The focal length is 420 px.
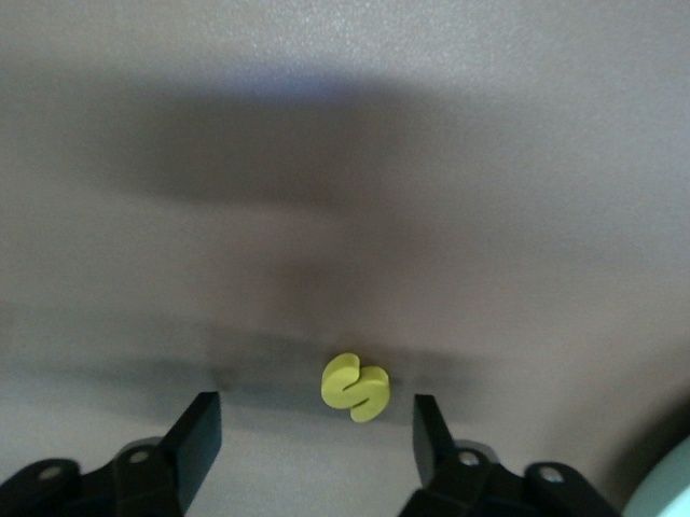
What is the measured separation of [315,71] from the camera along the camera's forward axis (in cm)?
11.5

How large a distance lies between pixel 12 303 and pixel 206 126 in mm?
92

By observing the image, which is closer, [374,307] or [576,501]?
[576,501]

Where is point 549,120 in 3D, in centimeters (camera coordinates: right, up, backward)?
(5.9, 4.1, -12.1)

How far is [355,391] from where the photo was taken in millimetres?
148

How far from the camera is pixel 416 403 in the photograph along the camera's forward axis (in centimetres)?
14.3

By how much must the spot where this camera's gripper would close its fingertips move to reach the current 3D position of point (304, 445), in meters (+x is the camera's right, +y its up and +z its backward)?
(-0.006, -0.014, -0.002)

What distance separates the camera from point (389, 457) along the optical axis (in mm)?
169

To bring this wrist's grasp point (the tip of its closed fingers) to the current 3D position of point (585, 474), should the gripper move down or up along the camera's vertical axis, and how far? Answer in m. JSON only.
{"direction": "down", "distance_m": 0.030}

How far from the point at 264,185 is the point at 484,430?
0.126m

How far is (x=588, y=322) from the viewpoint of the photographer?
146 millimetres

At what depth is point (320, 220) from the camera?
0.131 metres

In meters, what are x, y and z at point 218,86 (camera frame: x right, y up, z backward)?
(-0.036, 0.049, -0.116)

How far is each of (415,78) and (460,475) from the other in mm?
106

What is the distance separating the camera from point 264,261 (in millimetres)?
136

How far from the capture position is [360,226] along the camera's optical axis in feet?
0.434

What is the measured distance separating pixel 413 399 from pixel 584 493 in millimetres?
69

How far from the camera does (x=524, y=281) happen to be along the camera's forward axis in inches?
5.52

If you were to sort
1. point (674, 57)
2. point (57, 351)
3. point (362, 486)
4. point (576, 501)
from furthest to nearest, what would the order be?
point (362, 486) > point (57, 351) > point (674, 57) > point (576, 501)

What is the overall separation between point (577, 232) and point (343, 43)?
0.093 meters

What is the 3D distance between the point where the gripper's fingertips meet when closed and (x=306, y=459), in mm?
23

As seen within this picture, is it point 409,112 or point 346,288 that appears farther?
point 346,288

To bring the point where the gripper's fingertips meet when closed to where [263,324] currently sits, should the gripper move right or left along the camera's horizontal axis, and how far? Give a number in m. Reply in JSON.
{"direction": "left", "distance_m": 0.018}

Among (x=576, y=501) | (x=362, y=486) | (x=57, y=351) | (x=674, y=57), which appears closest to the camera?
(x=576, y=501)

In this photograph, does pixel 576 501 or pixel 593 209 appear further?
pixel 593 209

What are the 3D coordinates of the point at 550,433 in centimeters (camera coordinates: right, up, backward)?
(8.1, -6.9, -16.5)

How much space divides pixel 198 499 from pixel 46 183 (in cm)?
13.8
